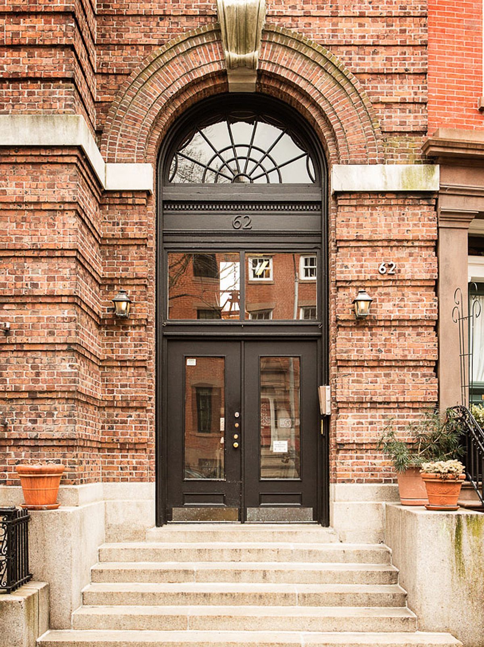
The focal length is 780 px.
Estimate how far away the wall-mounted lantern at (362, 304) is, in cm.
942.2
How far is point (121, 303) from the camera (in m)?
9.383
